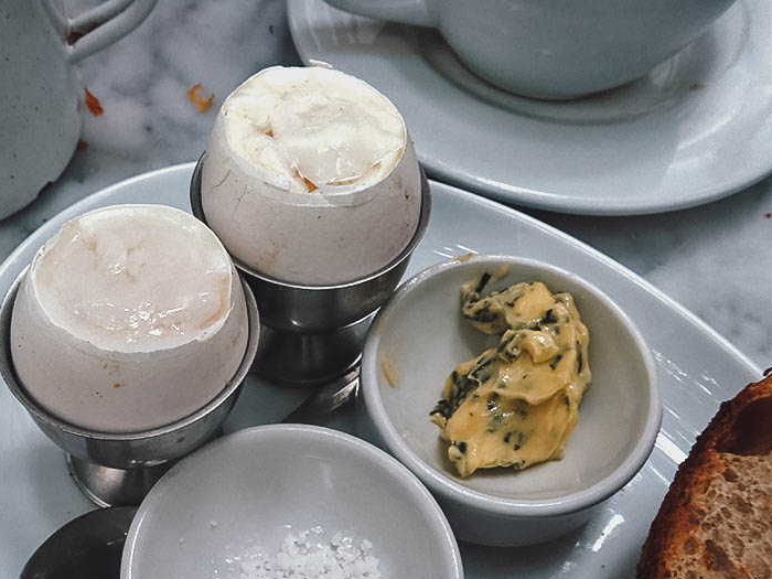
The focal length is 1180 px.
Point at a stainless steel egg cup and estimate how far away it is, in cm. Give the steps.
Position in the image: (124, 450)
Edge pixels: (25, 410), (216, 431)
Apparent size = √((216 − 25)² + (431 − 410)²) = 192 px
Physical size ≈ 3.8 cm
Depth = focal length × physical size / apparent size = 1180 × 3.8 / 192 = 23.4 cm
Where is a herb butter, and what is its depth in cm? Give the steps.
Position in the image: (515, 378)
Edge pixels: (489, 465), (542, 283)
Apparent size = √((542 − 489)² + (465 − 283)²) = 190 px
Physical size ≈ 4.0 cm
Depth = focal length × physical size / apparent size = 1180 × 4.0 / 190 = 24.8 cm
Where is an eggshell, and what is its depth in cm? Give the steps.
Position in the image: (121, 368)
Edge pixels: (12, 360), (240, 357)
Apparent size = √((240 − 12)² + (360 − 357)²) = 228 px
Physical size ≈ 4.2 cm
Depth = focal length × physical size / apparent size = 1180 × 4.2 / 228 = 21.7 cm
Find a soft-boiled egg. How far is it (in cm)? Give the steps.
Position in the image: (129, 319)
Edge pixels: (23, 385), (227, 258)
Apparent size = √((227 − 23)² + (385 − 258)²) = 240 px
Physical size ≈ 4.5 cm
Depth = focal length × physical size / apparent size = 1180 × 4.5 / 240 = 22.1 cm
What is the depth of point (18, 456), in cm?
25.6
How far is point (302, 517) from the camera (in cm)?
25.3
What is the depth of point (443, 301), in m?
0.270
